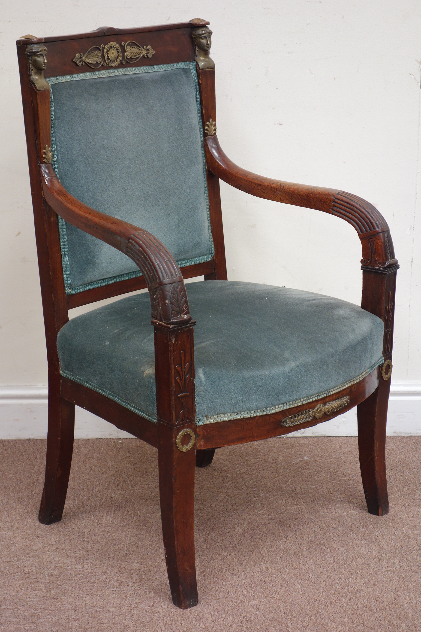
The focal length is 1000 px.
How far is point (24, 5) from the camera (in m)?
2.44
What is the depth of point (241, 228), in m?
2.61
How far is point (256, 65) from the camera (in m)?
2.49
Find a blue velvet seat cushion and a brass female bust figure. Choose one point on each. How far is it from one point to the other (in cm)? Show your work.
Blue velvet seat cushion: pixel (228, 349), depth ≈ 183.9 cm
Brass female bust figure: pixel (37, 65), depth ≈ 194.4 cm
Difference across the image ≈ 66.4 cm
Depth difference = 194.4 − 183.9 = 10.5 cm
Straight-line distance = √(difference across the image² + depth difference²) = √(66.4² + 10.5²) = 67.2 cm
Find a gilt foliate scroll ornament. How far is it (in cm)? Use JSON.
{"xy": [113, 54], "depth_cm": 207.8}
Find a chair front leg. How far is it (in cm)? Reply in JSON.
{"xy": [177, 455], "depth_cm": 180.9}
